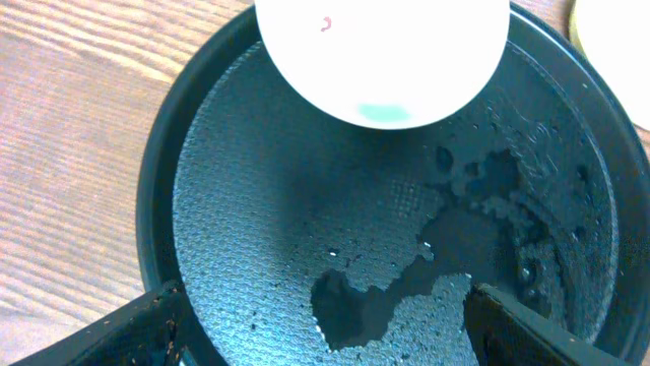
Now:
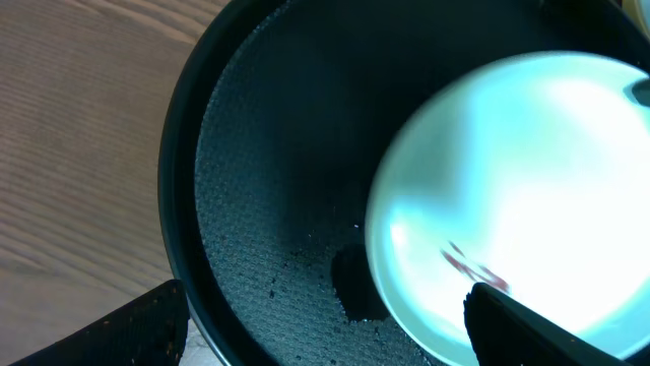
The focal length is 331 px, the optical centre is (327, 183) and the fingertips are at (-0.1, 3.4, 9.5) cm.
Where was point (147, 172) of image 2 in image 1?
[126, 207]
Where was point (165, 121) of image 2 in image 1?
[145, 145]
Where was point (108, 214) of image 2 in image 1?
[85, 250]
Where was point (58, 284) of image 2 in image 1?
[34, 324]
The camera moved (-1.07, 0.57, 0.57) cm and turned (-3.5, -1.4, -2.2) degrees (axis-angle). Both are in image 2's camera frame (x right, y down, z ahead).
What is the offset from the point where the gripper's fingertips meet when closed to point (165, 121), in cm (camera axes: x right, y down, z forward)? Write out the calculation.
Same point in image 1: (145, 145)
Lens distortion: small
Corrected for the turn = (145, 145) rotated by (3.5, 1.4, 2.2) degrees = (156, 118)
Parallax in x = 156 - 165 = -9 px, too small to triangulate
Estimated depth ≈ 21.9 cm
Right of the camera = (x - centre x) · depth / focal length = (165 - 327) · 21.9 / 331 = -10.7 cm
Down from the camera = (y - centre y) · depth / focal length = (121 - 183) · 21.9 / 331 = -4.1 cm
From the fingertips = (right, down, depth) - fingertips = (-10.7, -4.1, 21.9) - (-0.1, 3.4, 9.5) = (-10.6, -7.5, 12.4) cm
Between the fingers? no
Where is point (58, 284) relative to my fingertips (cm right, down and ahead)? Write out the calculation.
Same point in image 1: (34, 324)
Lens distortion: small, but the parallax is too slight for a reliable depth
Estimated depth ≈ 21.3 cm
Right of the camera ≈ -17.6 cm
Down from the camera ≈ 6.6 cm
From the fingertips = (right, down, depth) - fingertips = (-17.6, 6.6, 21.3) - (-0.1, 3.4, 9.5) = (-17.5, 3.2, 11.8) cm
Between the fingers? no
